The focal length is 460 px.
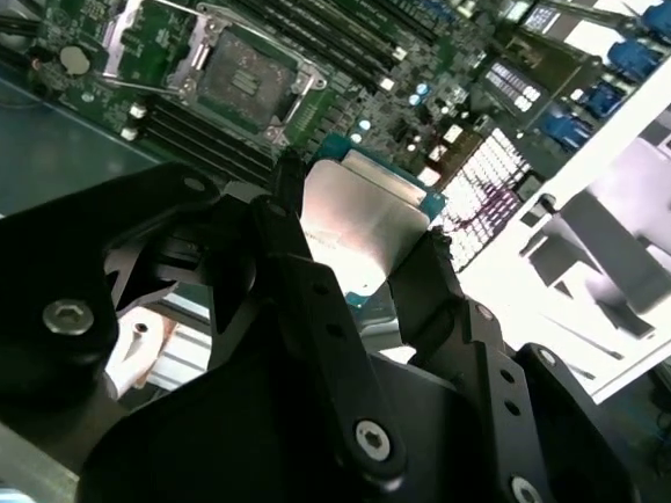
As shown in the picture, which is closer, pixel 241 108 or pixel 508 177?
pixel 508 177

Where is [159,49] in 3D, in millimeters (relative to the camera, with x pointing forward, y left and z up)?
(325, 127, 146)

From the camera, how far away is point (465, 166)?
13.16 inches

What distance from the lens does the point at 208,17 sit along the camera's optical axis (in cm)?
30.5

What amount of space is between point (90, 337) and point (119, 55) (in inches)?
10.94

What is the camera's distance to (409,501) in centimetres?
6.3

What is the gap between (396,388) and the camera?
82 millimetres

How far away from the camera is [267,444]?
0.212ft

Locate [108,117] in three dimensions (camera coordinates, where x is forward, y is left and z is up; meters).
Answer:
(0.352, 0.178, 0.105)

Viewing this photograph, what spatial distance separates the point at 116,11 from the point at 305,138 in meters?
0.159

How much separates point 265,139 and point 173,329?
0.255 metres

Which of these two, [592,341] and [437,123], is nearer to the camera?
[437,123]

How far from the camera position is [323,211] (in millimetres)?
141

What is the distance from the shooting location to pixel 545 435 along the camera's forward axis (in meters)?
0.097

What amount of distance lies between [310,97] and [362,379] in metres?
0.306

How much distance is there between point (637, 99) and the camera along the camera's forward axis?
0.198 meters

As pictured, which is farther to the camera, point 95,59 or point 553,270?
point 553,270

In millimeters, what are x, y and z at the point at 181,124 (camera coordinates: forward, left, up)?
(352, 120, 99)

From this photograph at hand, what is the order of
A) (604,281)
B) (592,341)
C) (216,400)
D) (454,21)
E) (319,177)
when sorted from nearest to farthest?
(216,400) < (319,177) < (454,21) < (604,281) < (592,341)

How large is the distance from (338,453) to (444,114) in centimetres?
32.8

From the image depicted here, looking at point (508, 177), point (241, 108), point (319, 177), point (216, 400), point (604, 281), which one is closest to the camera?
point (216, 400)

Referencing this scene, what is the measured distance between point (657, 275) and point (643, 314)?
0.030 m

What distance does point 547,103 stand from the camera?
0.241 meters
